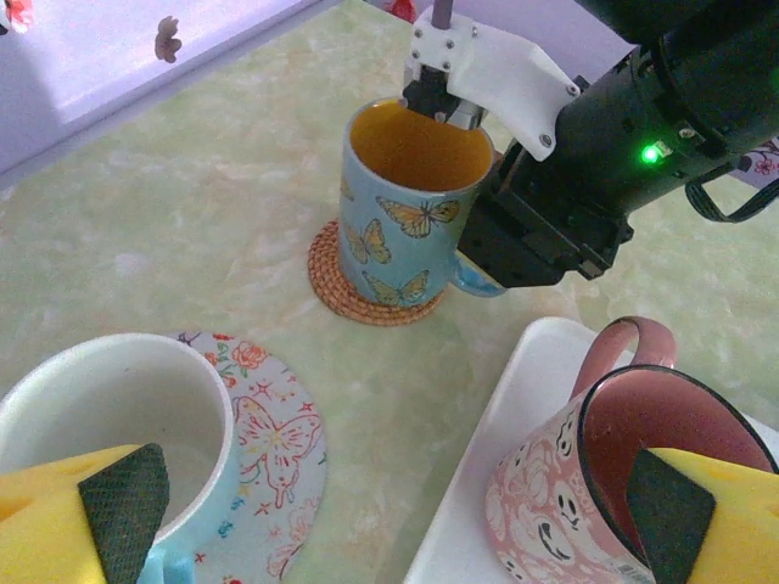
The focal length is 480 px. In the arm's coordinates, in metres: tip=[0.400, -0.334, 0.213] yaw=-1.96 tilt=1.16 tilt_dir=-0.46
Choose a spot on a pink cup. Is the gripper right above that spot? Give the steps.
Pink cup: at (610, 475)
Going straight down, the gripper lands at: (339, 566)
Error right in the picture ≈ 0.149 m
Error up in the picture ≈ 0.047 m
Picture right, in the arm's axes = (cos(yaw), sin(yaw)) = (cos(-1.96), sin(-1.96)) = (-0.379, -0.925)
Picture up, in the arm's axes = (-sin(yaw), cos(yaw)) = (0.925, -0.379)
Move = error right · picture right + error up · picture up = 0.149 · (-0.379, -0.925) + 0.047 · (0.925, -0.379) = (-0.013, -0.156) m
Goal = tip + move = (0.400, -0.334) + (-0.013, -0.156) = (0.387, -0.490) m
Distance to move = √((-0.013)² + (-0.156)²) = 0.157 m
Lined up (within 0.02 m)? 0.157 ≥ 0.02, so no
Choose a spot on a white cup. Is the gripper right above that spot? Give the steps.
White cup: at (108, 413)
Going straight down, the gripper lands at: (339, 566)
Error right in the picture ≈ -0.113 m
Error up in the picture ≈ 0.050 m
Picture right, in the arm's axes = (cos(yaw), sin(yaw)) = (cos(-1.96), sin(-1.96)) = (-0.379, -0.925)
Picture up, in the arm's axes = (-sin(yaw), cos(yaw)) = (0.925, -0.379)
Move = error right · picture right + error up · picture up = -0.113 · (-0.379, -0.925) + 0.050 · (0.925, -0.379) = (0.089, 0.086) m
Goal = tip + move = (0.400, -0.334) + (0.089, 0.086) = (0.489, -0.248) m
Distance to move = √(0.089² + 0.086²) = 0.124 m
Lined up (within 0.02 m)? 0.124 ≥ 0.02, so no
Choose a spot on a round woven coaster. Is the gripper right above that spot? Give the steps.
Round woven coaster: at (356, 305)
Going straight down, the gripper lands at: (339, 566)
Error right in the picture ≈ -0.002 m
Error up in the picture ≈ 0.160 m
Picture right, in the arm's axes = (cos(yaw), sin(yaw)) = (cos(-1.96), sin(-1.96)) = (-0.379, -0.925)
Picture up, in the arm's axes = (-sin(yaw), cos(yaw)) = (0.925, -0.379)
Move = error right · picture right + error up · picture up = -0.002 · (-0.379, -0.925) + 0.160 · (0.925, -0.379) = (0.149, -0.059) m
Goal = tip + move = (0.400, -0.334) + (0.149, -0.059) = (0.549, -0.393) m
Distance to move = √(0.149² + (-0.059)²) = 0.160 m
Lined up (within 0.02 m)? 0.160 ≥ 0.02, so no
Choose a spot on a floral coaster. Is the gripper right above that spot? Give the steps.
Floral coaster: at (262, 438)
Going straight down, the gripper lands at: (339, 566)
Error right in the picture ≈ -0.051 m
Error up in the picture ≈ 0.063 m
Picture right, in the arm's axes = (cos(yaw), sin(yaw)) = (cos(-1.96), sin(-1.96)) = (-0.379, -0.925)
Picture up, in the arm's axes = (-sin(yaw), cos(yaw)) = (0.925, -0.379)
Move = error right · picture right + error up · picture up = -0.051 · (-0.379, -0.925) + 0.063 · (0.925, -0.379) = (0.078, 0.023) m
Goal = tip + move = (0.400, -0.334) + (0.078, 0.023) = (0.478, -0.311) m
Distance to move = √(0.078² + 0.023²) = 0.081 m
Lined up (within 0.02 m)? 0.081 ≥ 0.02, so no
